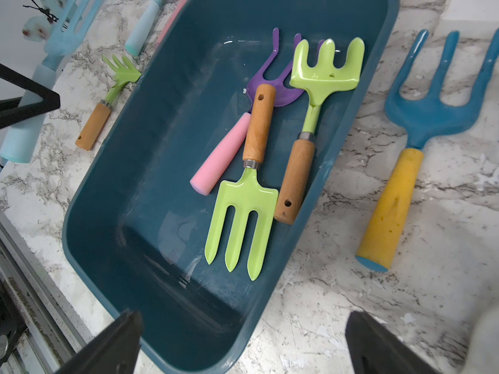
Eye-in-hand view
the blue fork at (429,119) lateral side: right
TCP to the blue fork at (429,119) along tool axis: 0.147 meters
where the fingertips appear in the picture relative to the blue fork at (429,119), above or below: below
